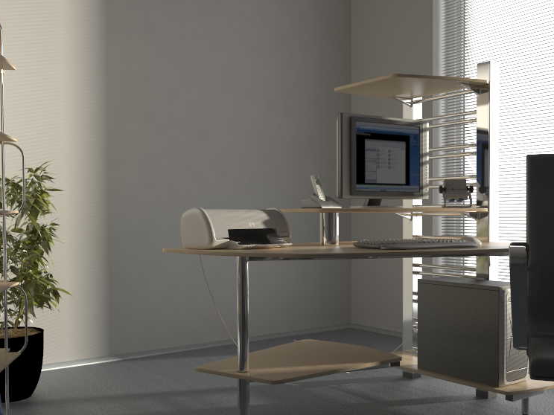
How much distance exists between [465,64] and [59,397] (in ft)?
10.6

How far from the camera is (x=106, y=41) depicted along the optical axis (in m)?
3.94

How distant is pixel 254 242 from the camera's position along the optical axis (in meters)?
2.67

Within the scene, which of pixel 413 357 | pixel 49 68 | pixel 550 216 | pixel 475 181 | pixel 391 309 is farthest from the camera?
pixel 391 309

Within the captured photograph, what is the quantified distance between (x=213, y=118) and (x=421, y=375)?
209cm

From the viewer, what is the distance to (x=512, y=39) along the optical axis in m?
4.05

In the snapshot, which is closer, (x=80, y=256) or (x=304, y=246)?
(x=304, y=246)

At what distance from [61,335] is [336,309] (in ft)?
6.80

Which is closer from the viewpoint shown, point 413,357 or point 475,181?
point 413,357

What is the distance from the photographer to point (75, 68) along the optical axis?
3825 mm

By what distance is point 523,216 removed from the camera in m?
3.93

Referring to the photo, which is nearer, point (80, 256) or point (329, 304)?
point (80, 256)

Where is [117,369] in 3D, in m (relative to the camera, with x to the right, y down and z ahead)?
(-0.90, 0.91, 3.68)

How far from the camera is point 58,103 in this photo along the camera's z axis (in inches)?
148

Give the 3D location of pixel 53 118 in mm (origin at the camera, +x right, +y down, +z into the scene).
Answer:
(-1255, -499, 3748)

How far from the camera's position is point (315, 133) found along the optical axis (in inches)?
191

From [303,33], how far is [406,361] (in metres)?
2.60

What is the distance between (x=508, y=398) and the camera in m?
2.70

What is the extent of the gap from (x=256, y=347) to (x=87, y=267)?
3.94ft

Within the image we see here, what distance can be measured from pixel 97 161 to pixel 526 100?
261 centimetres

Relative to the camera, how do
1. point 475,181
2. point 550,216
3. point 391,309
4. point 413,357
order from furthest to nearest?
point 391,309 → point 475,181 → point 413,357 → point 550,216

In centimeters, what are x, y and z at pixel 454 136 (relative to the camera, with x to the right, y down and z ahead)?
(119, -48, 446)

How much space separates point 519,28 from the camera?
4.12 metres
